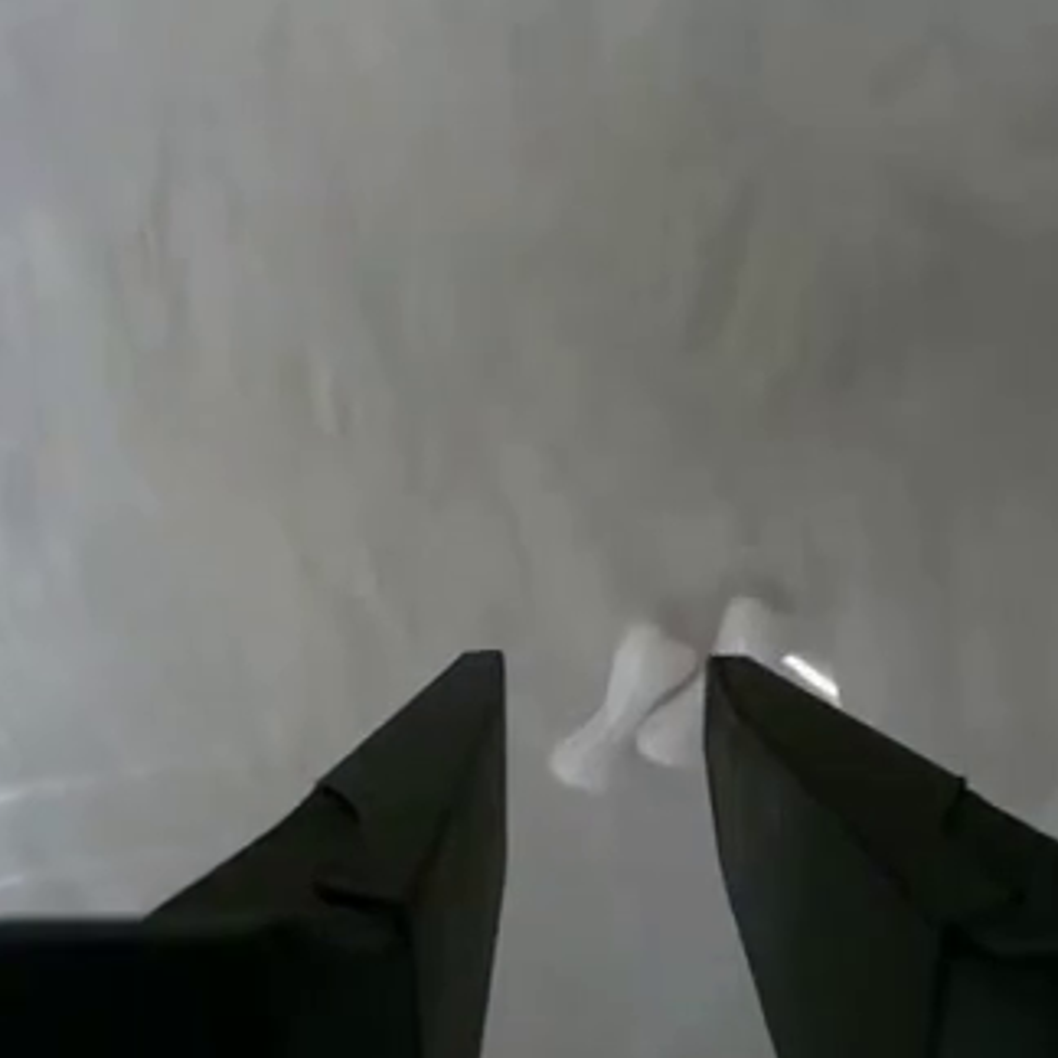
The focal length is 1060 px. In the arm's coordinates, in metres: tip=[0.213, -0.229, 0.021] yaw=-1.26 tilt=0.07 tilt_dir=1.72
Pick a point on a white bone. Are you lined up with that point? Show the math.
White bone: pixel (625, 706)
Where the gripper would land: (608, 601)
Error right in the image ≈ 0.002 m
Error up in the image ≈ -0.015 m
Image right, in the arm's axes = (cos(yaw), sin(yaw)) = (cos(-1.26), sin(-1.26)) = (0.306, -0.952)
Image up, in the arm's axes = (-sin(yaw), cos(yaw)) = (0.952, 0.306)
Move = error right · image right + error up · image up = 0.002 · (0.306, -0.952) + (-0.015) · (0.952, 0.306) = (-0.014, -0.006) m
New position = tip + move = (0.213, -0.229) + (-0.014, -0.006) = (0.199, -0.235) m
Distance to move = √((-0.014)² + (-0.006)²) = 0.015 m
Lined up (within 0.02 m)? 0.015 < 0.02, so yes
